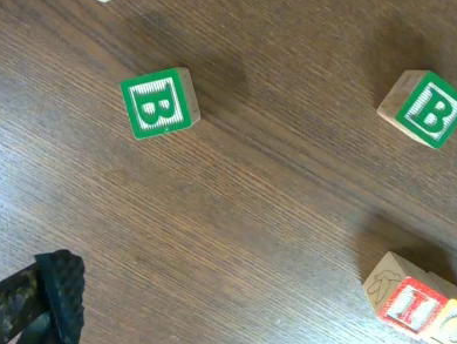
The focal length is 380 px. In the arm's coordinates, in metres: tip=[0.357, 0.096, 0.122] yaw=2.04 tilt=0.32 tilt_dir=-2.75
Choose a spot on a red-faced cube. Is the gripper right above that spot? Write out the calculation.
Red-faced cube: at (407, 302)
Where the gripper would land: (264, 161)
Offset right in the picture ~ 0.080 m
Offset up in the picture ~ -0.074 m
Picture right, in the arm's axes = (cos(yaw), sin(yaw)) = (cos(2.04), sin(2.04)) = (-0.452, 0.892)
Picture up, in the arm's axes = (-sin(yaw), cos(yaw)) = (-0.892, -0.452)
Move = offset right * picture right + offset up * picture up = 0.080 * (-0.452, 0.892) + (-0.074) * (-0.892, -0.452) = (0.030, 0.105) m
Goal = tip + move = (0.357, 0.096) + (0.030, 0.105) = (0.387, 0.201) m
Distance to move = sqrt(0.030**2 + 0.105**2) = 0.109 m
Lined up (within 0.02 m)? 0.109 >= 0.02, so no
